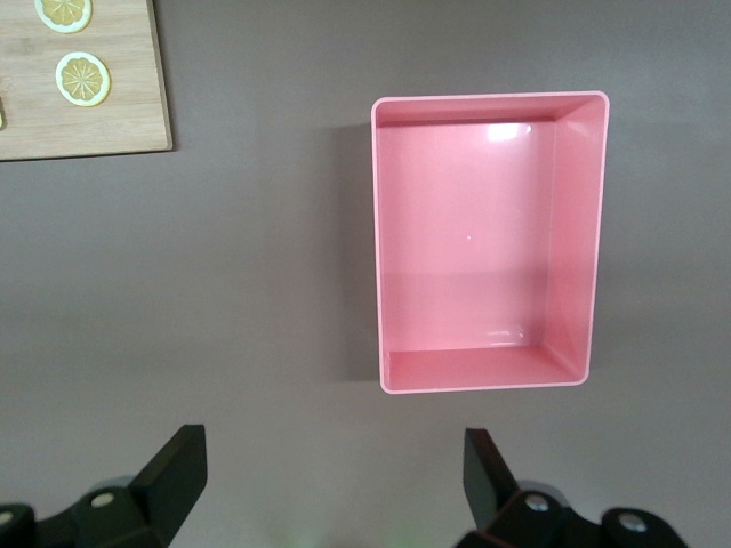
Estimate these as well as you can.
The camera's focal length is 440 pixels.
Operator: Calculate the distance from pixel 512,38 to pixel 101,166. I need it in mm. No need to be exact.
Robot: 523 millimeters
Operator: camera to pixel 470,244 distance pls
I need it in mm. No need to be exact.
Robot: 572 millimeters
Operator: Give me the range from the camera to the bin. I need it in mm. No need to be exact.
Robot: 527 millimeters
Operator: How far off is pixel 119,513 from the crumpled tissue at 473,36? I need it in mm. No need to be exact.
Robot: There isn't a crumpled tissue in this view.
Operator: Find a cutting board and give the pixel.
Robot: 113,102
